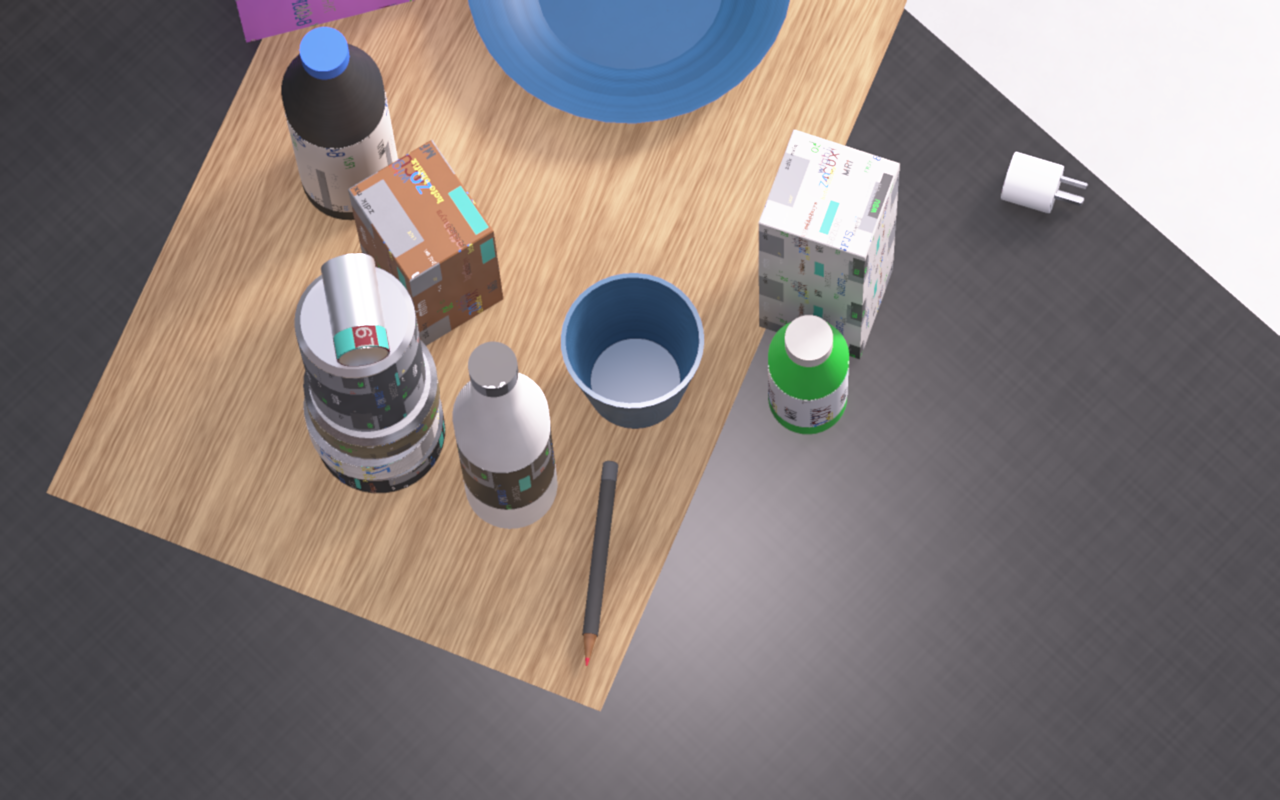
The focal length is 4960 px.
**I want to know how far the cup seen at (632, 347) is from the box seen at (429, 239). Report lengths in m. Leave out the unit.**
0.18

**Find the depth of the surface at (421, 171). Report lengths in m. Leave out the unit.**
3.15

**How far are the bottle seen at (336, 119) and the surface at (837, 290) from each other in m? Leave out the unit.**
0.33

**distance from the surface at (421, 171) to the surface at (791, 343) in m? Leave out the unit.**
0.26

